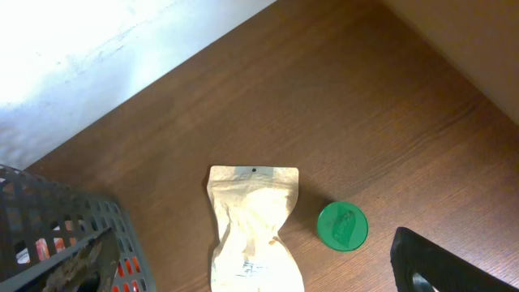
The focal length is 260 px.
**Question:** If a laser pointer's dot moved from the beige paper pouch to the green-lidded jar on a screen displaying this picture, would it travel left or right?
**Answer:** Right.

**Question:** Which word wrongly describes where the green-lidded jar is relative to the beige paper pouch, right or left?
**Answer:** Left.

